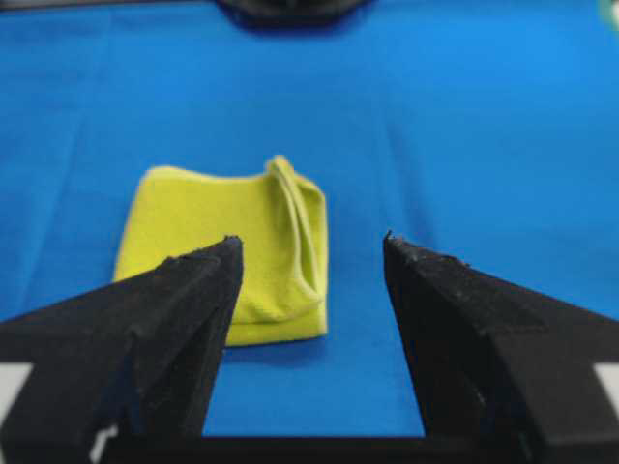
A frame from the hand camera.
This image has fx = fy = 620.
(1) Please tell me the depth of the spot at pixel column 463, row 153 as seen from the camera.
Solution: Roughly 50 centimeters from the viewpoint.
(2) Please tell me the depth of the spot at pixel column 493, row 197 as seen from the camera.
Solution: Roughly 47 centimeters from the viewpoint.
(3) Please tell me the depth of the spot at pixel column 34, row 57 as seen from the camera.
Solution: Roughly 62 centimeters from the viewpoint.
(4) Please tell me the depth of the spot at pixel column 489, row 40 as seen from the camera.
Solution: Roughly 61 centimeters from the viewpoint.
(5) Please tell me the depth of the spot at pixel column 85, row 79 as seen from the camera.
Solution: Roughly 59 centimeters from the viewpoint.
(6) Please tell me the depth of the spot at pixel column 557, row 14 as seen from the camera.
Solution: Roughly 64 centimeters from the viewpoint.
